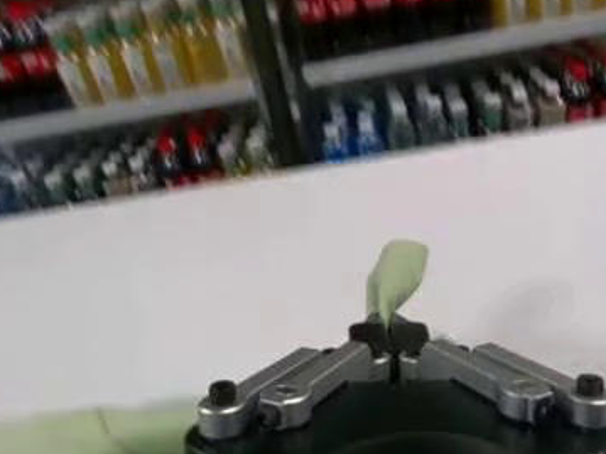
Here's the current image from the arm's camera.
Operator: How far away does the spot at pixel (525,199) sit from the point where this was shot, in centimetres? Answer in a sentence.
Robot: The spot at pixel (525,199) has a depth from the camera of 43.2 centimetres.
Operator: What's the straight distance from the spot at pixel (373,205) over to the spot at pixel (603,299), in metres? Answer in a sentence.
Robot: As the crow flies, the spot at pixel (373,205) to the spot at pixel (603,299) is 0.214 metres.
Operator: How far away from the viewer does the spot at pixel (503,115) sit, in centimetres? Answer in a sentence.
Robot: In camera coordinates, the spot at pixel (503,115) has a depth of 123.6 centimetres.
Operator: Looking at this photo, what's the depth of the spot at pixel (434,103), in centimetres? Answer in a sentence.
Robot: In camera coordinates, the spot at pixel (434,103) has a depth of 124.0 centimetres.
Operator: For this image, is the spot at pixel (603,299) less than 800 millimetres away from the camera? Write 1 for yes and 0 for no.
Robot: 1
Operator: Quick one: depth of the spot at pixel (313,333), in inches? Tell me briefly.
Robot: The depth of the spot at pixel (313,333) is 14.1 inches.
